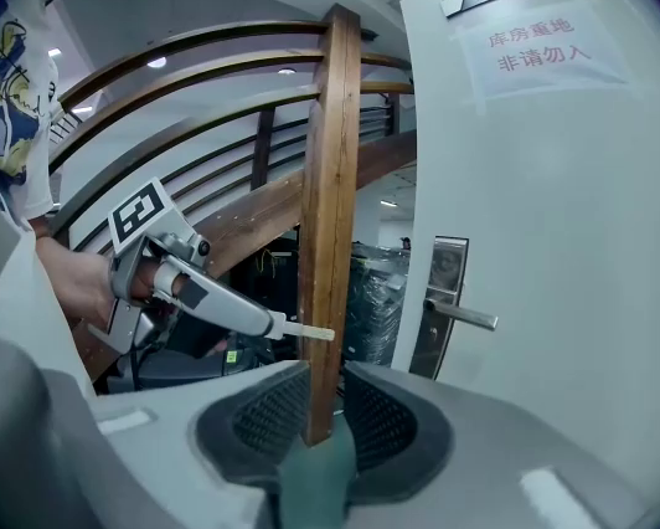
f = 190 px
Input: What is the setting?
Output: Indoors, by a storeroom door
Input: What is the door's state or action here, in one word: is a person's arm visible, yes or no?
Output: Yes
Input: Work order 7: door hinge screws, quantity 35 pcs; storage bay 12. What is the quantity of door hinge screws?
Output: The quantity of door hinge screws is 35 pcs.
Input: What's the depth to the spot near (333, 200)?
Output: 61.7 centimetres
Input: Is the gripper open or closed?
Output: The gripper is open, with a gap between its two dark jaws.
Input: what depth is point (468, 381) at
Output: 27.6 centimetres
